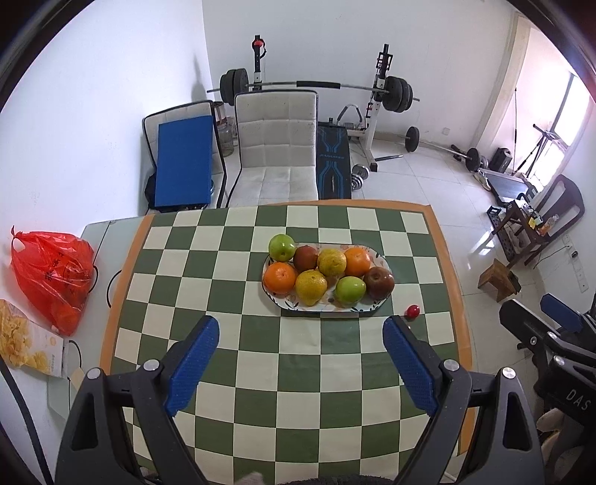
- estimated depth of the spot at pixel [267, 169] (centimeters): 116
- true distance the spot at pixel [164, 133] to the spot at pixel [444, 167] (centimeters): 255
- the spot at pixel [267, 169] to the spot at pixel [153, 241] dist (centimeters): 78
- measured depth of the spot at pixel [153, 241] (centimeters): 54
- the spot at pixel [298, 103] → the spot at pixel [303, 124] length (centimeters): 11
